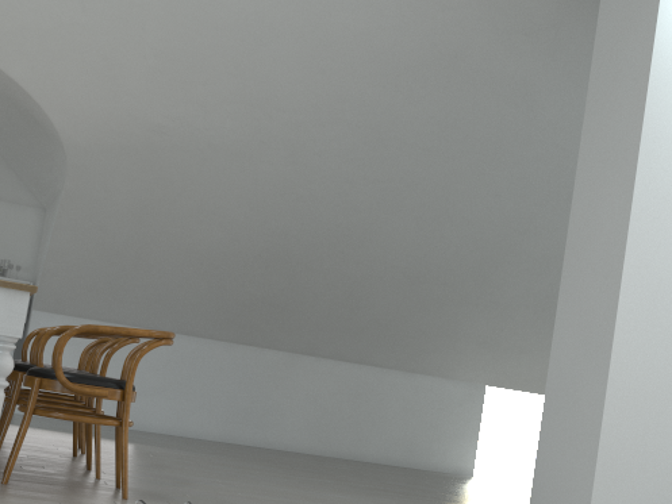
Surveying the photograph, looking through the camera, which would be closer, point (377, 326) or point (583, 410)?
point (583, 410)

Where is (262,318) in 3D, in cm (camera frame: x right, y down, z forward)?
(-65, 60, 1076)

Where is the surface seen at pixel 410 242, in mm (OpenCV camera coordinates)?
(628, -78, 10097)

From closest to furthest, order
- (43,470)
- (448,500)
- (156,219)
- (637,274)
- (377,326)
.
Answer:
1. (43,470)
2. (637,274)
3. (448,500)
4. (156,219)
5. (377,326)

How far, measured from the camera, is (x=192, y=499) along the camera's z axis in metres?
5.44

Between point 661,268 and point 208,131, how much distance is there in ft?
12.6

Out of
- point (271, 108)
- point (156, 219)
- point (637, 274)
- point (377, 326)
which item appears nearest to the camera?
point (637, 274)

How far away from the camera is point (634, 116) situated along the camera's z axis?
264 inches

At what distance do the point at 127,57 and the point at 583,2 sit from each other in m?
3.19

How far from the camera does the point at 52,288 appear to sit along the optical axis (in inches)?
406

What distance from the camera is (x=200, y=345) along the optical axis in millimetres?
10921

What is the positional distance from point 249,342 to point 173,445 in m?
1.87

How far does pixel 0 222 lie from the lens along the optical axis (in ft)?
36.7

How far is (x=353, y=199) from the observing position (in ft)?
31.7

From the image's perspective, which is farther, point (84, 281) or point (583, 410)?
point (84, 281)

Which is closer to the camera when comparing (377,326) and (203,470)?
(203,470)

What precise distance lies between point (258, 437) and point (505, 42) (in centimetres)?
447

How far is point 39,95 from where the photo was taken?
8.70 meters

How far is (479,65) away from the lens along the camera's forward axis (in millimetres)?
8694

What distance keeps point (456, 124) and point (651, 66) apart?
2623 mm

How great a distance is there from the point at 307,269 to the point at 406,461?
237cm

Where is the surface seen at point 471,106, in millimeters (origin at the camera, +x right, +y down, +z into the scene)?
(1013, -1090, 8987)

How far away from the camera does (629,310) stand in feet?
21.3
